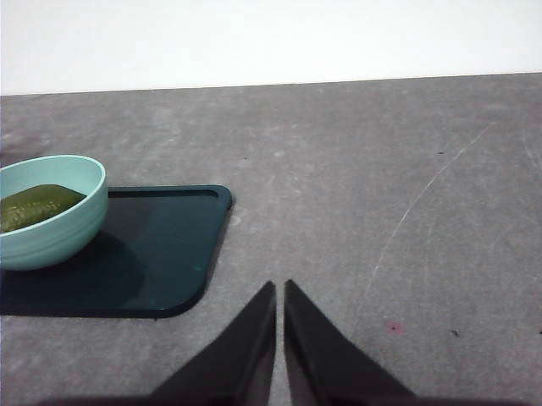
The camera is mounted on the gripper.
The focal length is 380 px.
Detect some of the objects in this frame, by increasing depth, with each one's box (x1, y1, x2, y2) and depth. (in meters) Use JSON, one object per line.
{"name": "light green bowl", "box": [0, 155, 108, 271], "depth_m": 0.275}
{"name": "black tray", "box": [0, 186, 232, 318], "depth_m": 0.315}

